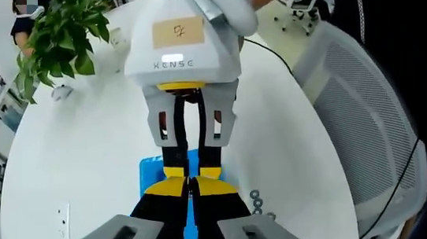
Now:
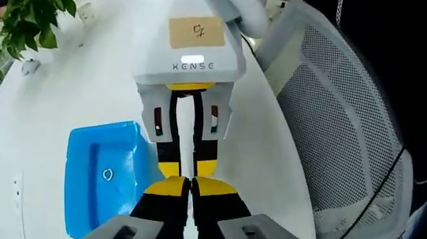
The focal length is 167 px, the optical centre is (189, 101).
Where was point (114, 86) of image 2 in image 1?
hidden
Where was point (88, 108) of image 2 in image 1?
[145, 135]
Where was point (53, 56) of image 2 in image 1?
[87, 82]
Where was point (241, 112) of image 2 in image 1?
[290, 127]
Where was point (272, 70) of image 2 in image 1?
[308, 87]
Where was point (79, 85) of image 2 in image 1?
[128, 112]
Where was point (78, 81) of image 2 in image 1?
[126, 108]
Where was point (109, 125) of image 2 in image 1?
hidden
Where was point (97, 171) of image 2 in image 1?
hidden
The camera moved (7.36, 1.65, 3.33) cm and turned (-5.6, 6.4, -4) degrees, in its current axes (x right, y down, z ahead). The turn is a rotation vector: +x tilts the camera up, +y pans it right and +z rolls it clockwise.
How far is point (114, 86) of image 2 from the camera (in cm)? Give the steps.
Match in image 1: hidden, so can't triangulate
Estimated depth ≈ 32.4 cm
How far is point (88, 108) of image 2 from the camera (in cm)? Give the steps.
Match in image 1: (145, 135)
Lens distortion: too large to triangulate
Estimated depth ≈ 29.7 cm
